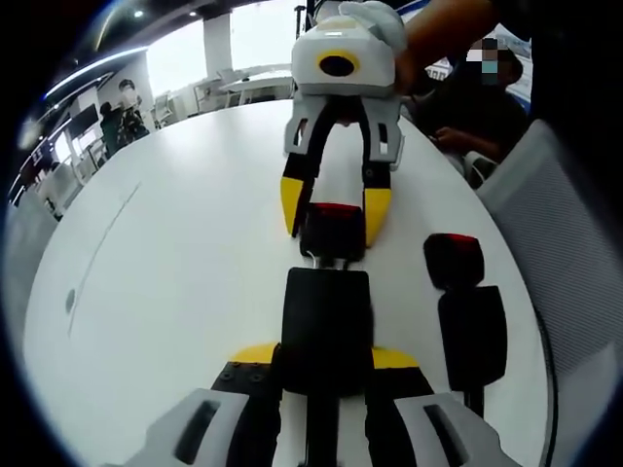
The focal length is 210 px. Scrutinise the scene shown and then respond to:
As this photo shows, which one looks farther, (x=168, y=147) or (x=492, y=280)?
(x=168, y=147)

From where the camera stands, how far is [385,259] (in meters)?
0.17

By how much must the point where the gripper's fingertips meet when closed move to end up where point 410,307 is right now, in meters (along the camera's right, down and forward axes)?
(0.066, -0.013, 0.028)

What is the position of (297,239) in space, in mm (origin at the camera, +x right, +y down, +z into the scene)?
(-21, -8, 183)

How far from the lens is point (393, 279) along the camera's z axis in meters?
0.16

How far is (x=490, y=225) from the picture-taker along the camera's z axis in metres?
0.20

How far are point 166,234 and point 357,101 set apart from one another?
0.792 ft

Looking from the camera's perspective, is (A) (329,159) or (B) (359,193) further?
(A) (329,159)

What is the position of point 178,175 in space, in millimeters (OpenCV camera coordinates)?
(-234, -120, 265)

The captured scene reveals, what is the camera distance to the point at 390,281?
158 millimetres

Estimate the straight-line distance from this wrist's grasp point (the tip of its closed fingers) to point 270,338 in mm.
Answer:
41

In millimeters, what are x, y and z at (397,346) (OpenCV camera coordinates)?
(54, 69, 126)

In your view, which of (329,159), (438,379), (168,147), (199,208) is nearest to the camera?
(438,379)

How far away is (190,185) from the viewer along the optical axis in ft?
0.80

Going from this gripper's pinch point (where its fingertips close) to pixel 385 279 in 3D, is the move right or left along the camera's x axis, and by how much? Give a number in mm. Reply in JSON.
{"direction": "right", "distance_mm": 49}

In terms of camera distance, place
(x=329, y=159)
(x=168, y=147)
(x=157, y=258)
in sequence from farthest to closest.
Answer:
(x=168, y=147), (x=329, y=159), (x=157, y=258)

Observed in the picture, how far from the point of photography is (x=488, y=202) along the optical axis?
234mm

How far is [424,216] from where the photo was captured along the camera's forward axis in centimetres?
20.5

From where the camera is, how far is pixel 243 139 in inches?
12.93

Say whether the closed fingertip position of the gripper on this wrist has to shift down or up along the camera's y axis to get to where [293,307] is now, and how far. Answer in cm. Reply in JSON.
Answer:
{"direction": "up", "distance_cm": 2.7}

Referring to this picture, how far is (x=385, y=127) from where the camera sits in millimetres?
142

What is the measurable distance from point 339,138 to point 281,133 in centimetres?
10.8

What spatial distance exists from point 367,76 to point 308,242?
0.449 feet

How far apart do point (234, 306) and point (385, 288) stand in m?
0.12

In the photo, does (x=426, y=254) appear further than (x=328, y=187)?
No

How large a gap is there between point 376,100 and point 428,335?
193 millimetres

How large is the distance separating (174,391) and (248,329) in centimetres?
8.4
